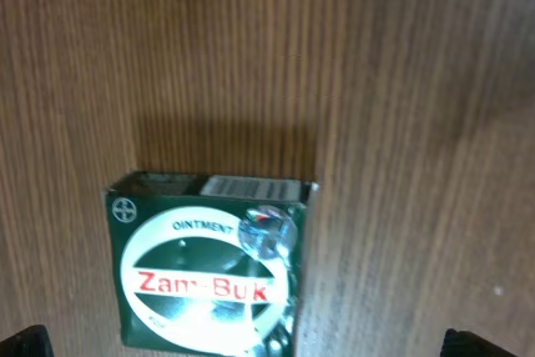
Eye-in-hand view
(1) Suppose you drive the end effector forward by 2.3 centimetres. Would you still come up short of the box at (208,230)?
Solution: yes
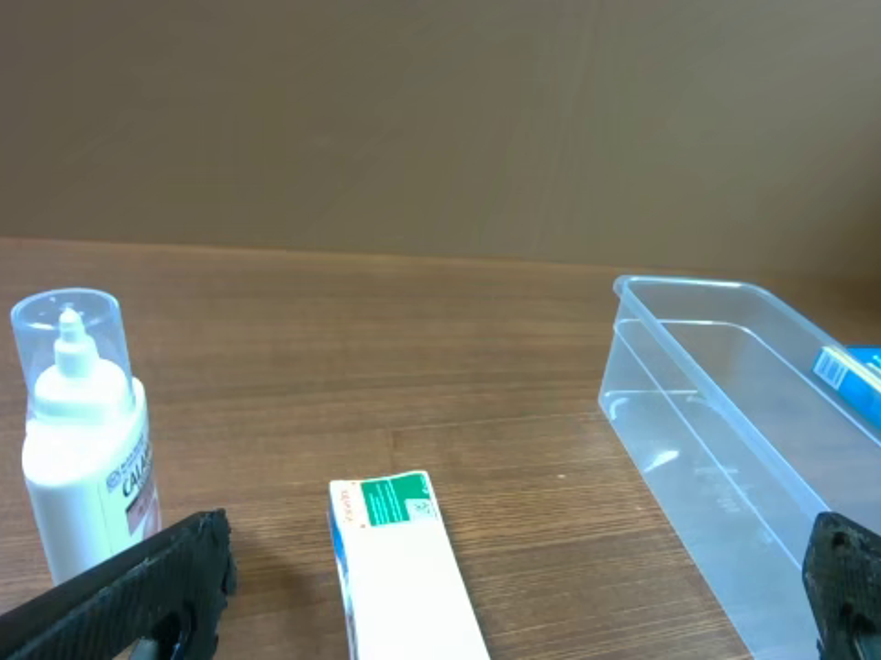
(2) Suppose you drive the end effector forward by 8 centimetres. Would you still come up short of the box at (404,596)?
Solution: yes
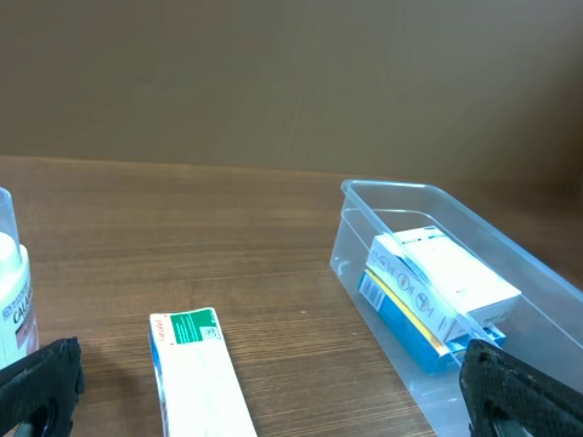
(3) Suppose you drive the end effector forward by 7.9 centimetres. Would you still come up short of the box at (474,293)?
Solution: yes
